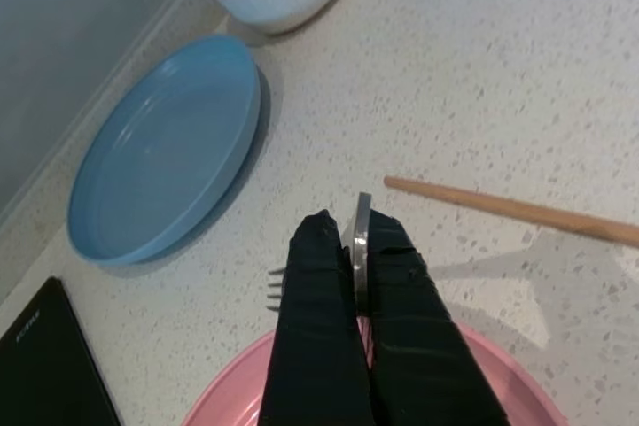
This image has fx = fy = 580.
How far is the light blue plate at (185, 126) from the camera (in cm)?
45.2
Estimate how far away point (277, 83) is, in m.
0.441
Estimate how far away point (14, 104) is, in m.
0.534
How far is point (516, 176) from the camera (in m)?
0.273
